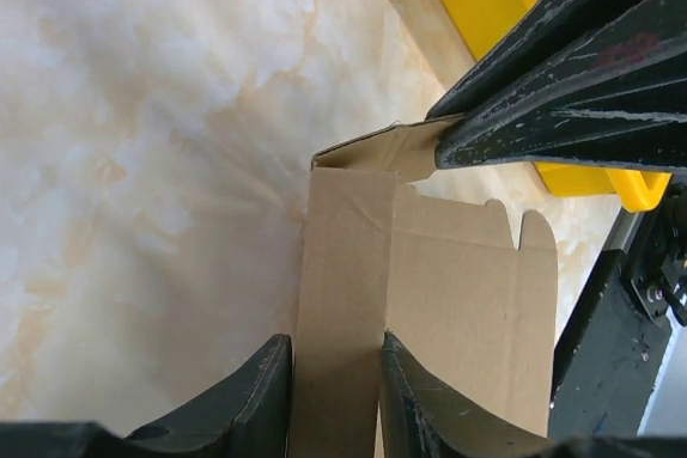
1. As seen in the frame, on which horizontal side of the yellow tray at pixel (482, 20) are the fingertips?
left
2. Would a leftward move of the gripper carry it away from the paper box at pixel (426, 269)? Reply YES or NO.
YES
